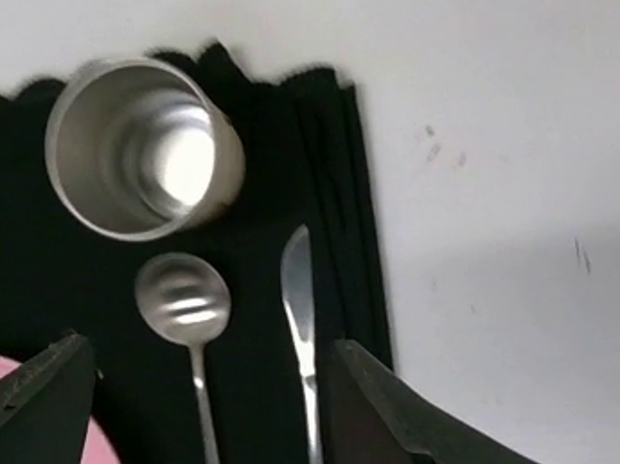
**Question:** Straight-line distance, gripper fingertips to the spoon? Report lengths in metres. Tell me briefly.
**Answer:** Roughly 0.217 meters.

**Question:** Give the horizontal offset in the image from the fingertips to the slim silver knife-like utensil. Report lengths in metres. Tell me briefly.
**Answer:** Probably 0.037 meters right.

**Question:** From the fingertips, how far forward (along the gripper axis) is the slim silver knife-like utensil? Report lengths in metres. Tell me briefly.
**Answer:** About 0.149 meters along the axis.

